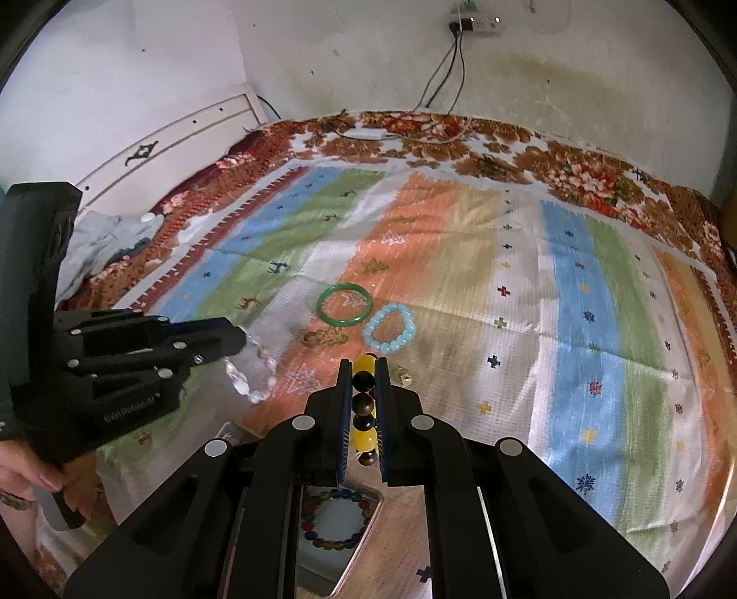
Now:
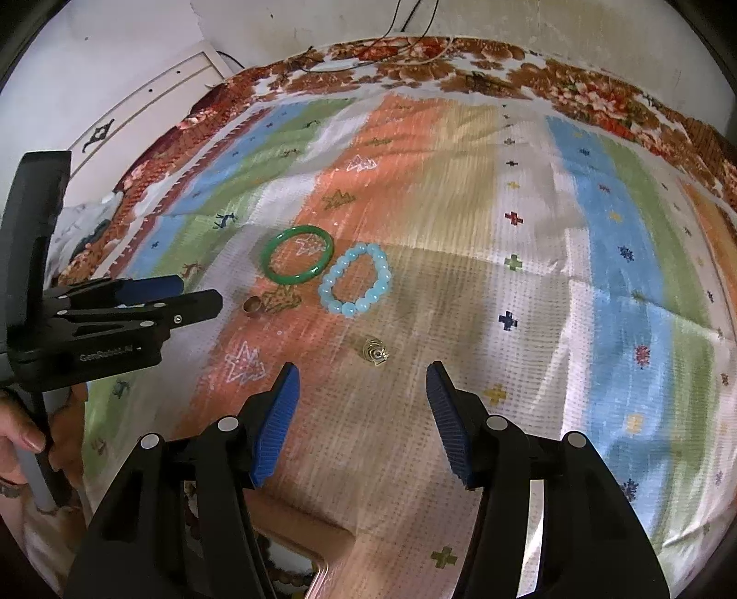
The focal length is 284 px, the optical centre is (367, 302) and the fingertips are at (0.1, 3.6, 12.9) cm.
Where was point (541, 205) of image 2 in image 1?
[525, 281]
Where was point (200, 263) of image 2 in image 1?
[258, 299]
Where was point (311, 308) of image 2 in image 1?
[356, 345]
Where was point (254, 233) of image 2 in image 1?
[306, 283]
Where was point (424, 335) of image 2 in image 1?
[437, 368]
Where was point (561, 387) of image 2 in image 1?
[529, 405]
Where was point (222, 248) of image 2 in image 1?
[279, 290]
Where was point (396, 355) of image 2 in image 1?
[417, 380]
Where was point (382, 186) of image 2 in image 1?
[408, 259]
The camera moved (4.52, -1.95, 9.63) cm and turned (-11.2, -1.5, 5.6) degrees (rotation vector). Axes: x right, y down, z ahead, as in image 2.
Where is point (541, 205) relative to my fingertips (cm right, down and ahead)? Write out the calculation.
In image 1: (525, 281)
Lens distortion: too large to triangulate
Estimated depth ≈ 25.0 cm
Right of the camera ≈ 18.6 cm
Down from the camera ≈ -10.4 cm
Offset = (right, down, depth) − fingertips = (18.6, -10.4, 25.0) − (0.1, 3.6, 12.9) = (18.5, -14.0, 12.1) cm
Between the fingers? no
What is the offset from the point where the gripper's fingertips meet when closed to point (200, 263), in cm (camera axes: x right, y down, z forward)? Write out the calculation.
In image 1: (258, 299)
Lens distortion: too large to triangulate
Estimated depth ≈ 29.0 cm
Right of the camera ≈ -19.7 cm
Down from the camera ≈ -4.6 cm
Offset = (right, down, depth) − fingertips = (-19.7, -4.6, 29.0) − (0.1, 3.6, 12.9) = (-19.8, -8.2, 16.1) cm
Between the fingers? no
